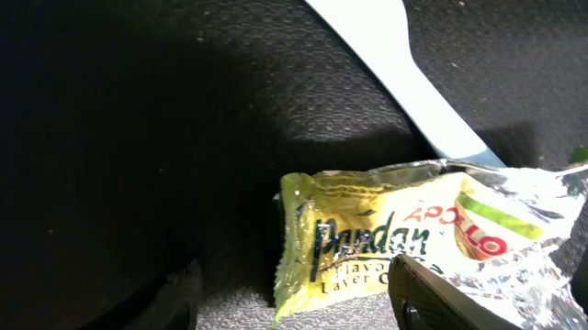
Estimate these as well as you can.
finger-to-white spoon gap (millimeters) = 83
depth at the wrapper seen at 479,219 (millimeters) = 91
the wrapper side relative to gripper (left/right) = right
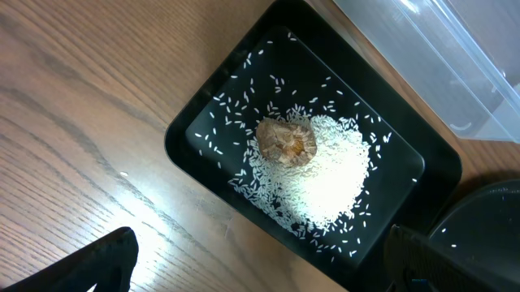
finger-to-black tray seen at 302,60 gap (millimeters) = 229
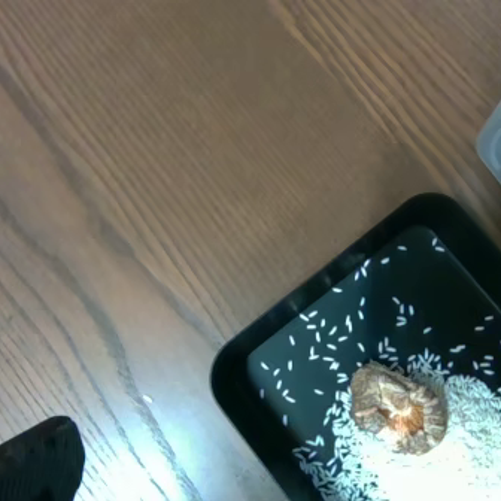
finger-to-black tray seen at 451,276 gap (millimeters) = 255
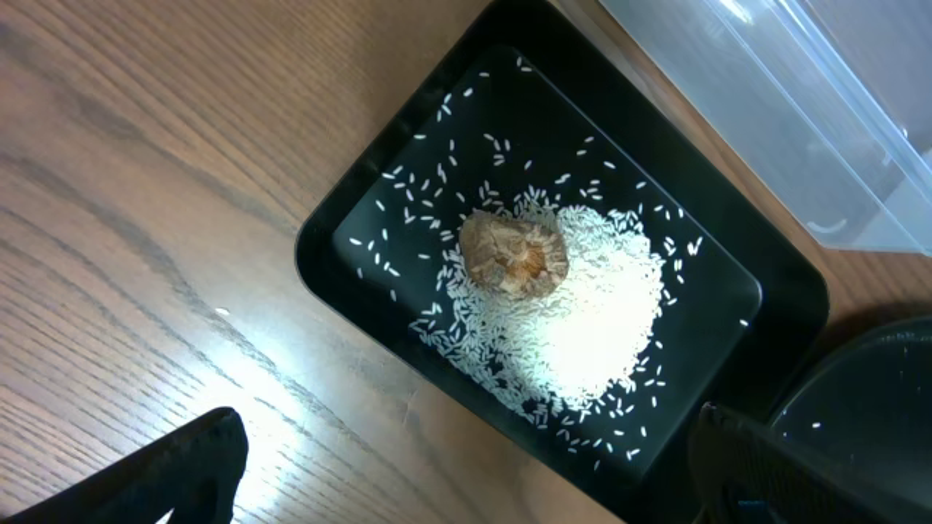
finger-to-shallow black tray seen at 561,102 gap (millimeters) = 233
